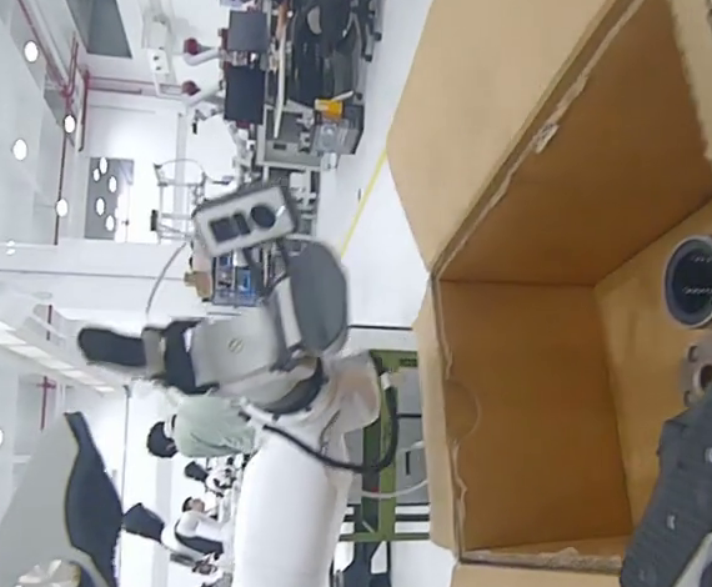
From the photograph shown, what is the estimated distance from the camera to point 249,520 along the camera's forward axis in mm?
495

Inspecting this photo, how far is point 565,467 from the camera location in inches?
17.99

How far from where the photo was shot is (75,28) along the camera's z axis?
656.3cm

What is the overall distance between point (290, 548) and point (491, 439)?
0.629 ft

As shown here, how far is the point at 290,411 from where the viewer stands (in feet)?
1.39

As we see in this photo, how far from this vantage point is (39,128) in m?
6.63

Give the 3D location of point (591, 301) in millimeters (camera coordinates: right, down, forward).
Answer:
(206, 7, 519)

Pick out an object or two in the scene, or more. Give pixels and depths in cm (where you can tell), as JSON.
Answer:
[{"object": "box", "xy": [522, 396], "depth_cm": 47.5}, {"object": "flange", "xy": [705, 370]}, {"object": "cylinder", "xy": [698, 276]}]

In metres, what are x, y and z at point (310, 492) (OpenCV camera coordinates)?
(-0.040, 0.162, 0.473)

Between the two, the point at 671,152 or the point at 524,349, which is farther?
the point at 524,349

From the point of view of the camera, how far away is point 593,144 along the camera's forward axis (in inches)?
13.35

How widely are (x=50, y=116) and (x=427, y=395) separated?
286.38 inches

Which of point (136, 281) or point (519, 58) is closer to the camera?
point (519, 58)

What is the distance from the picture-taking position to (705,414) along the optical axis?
89mm

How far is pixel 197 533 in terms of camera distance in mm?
3273

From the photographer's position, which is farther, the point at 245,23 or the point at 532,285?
the point at 245,23

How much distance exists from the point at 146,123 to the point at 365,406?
266.73 inches

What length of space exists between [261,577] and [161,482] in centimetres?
598.1
